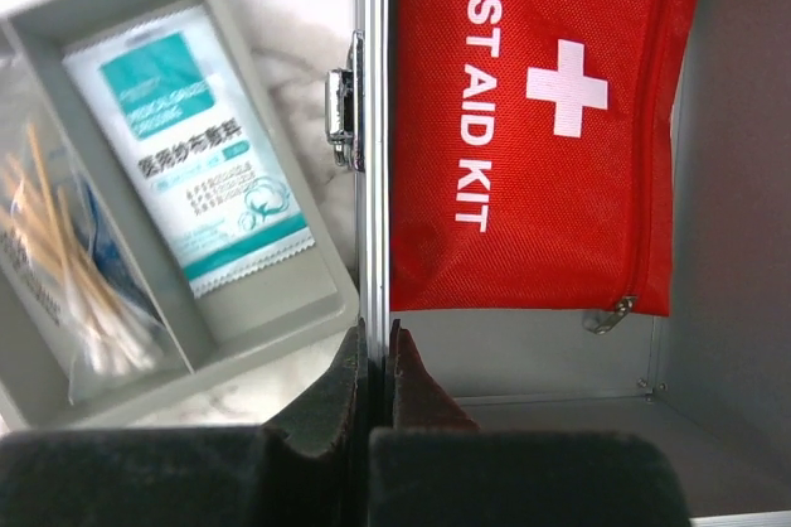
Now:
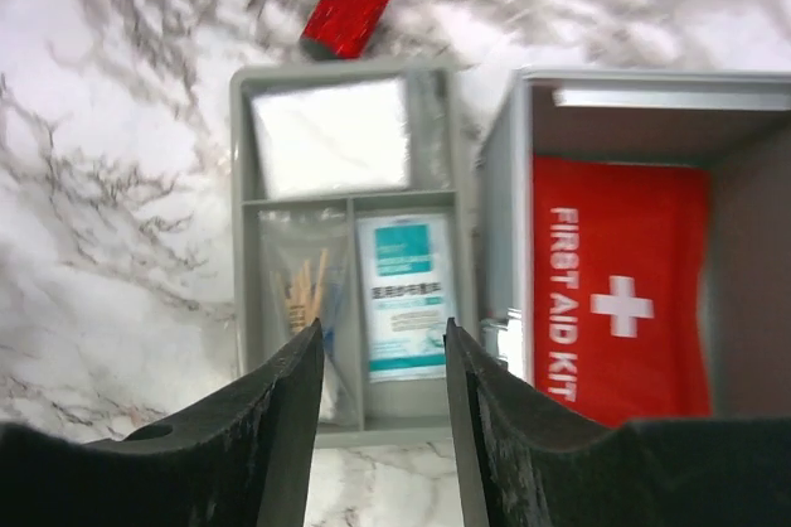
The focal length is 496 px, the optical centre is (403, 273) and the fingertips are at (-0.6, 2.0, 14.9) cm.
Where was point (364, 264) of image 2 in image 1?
[109, 129]
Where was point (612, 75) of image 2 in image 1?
out of view
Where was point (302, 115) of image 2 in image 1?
out of view
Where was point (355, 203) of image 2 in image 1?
[22, 27]
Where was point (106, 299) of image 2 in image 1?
out of view
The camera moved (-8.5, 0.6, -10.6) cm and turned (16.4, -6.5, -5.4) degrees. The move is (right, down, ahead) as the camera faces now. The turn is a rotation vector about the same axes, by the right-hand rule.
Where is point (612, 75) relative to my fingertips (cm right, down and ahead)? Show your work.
In image 1: out of view, so can't triangulate
Depth ≈ 23.1 cm
Right of the camera ≈ 9.8 cm
Down from the camera ≈ -9.4 cm
From the fingertips = (right, down, depth) - fingertips = (9.8, -9.4, 23.1) - (-0.6, 2.0, 14.9) = (10.4, -11.4, 8.2) cm
Is that point where the fingertips would close? no
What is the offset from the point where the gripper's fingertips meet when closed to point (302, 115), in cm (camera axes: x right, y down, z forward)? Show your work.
In image 1: out of view, so can't triangulate
Depth ≈ 30.9 cm
Right of the camera = (x - centre x) * depth / focal length = (302 - 403) * 30.9 / 496 = -6.3 cm
Down from the camera = (y - centre y) * depth / focal length = (115 - 273) * 30.9 / 496 = -9.8 cm
From the fingertips = (right, down, depth) - fingertips = (-6.3, -9.8, 30.9) - (-0.6, 2.0, 14.9) = (-5.7, -11.8, 16.0) cm
Is that point where the fingertips would close? no
